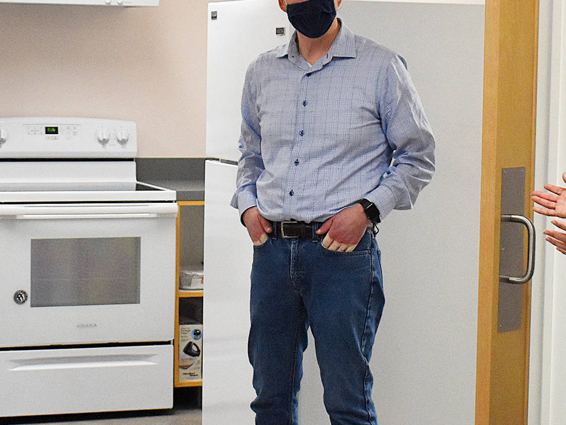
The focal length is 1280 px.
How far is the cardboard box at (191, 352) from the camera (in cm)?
519.1
